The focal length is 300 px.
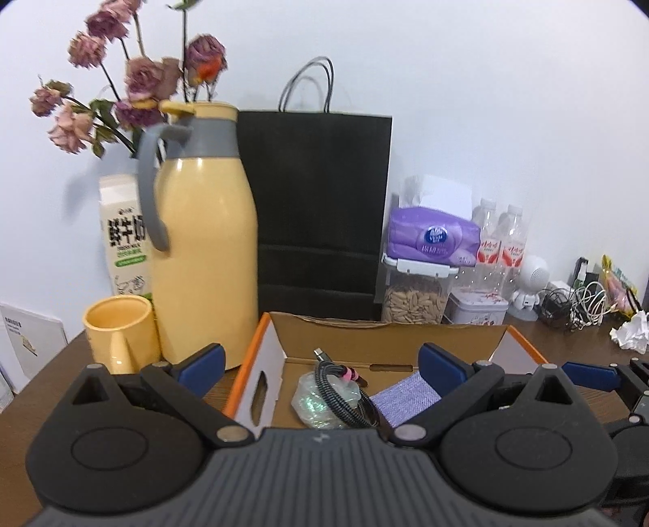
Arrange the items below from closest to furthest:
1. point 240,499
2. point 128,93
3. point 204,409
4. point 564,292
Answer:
point 240,499, point 204,409, point 128,93, point 564,292

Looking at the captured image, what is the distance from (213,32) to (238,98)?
6.44 inches

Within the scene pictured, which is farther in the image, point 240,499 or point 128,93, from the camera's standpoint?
point 128,93

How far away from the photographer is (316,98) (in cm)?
46.7

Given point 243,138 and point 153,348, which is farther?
point 243,138

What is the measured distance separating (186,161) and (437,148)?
0.43m

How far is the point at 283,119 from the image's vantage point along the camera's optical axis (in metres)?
0.39

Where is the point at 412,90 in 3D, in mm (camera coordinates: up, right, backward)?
(324, 162, -457)

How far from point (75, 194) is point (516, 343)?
2.895 ft

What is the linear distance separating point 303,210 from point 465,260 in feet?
0.80

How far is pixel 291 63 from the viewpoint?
1.454ft

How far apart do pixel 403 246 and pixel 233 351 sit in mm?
269

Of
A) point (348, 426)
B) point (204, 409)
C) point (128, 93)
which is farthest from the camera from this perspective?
point (128, 93)

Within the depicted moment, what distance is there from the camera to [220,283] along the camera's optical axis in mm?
315

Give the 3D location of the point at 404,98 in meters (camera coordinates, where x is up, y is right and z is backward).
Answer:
(0.306, 0.145, -0.464)

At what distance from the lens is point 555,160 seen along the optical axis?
0.49m

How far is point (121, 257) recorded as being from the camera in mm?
372

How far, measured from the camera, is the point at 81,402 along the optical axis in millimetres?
63

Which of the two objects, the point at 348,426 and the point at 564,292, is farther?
the point at 564,292

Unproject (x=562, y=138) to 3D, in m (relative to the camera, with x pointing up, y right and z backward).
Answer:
(0.294, 0.535, -0.467)

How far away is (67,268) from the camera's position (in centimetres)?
56.6

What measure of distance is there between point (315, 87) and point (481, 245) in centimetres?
41.0

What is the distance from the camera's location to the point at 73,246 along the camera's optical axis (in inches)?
21.58
